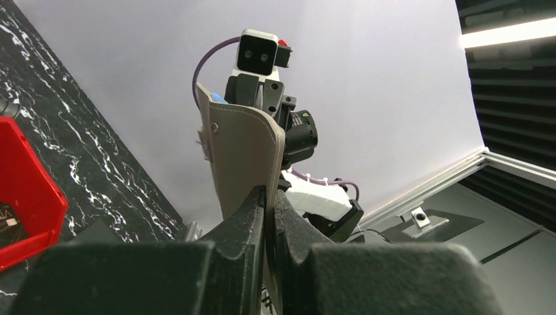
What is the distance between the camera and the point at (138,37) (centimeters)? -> 72 centimeters from the camera.
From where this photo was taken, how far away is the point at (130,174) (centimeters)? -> I'd say 72 centimeters.
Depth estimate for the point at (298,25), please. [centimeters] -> Depth: 73 centimeters.
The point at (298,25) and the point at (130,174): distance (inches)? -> Close to 23 inches.
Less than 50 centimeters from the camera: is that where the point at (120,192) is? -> No.
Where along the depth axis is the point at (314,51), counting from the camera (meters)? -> The camera is 0.75 meters from the point at (314,51).
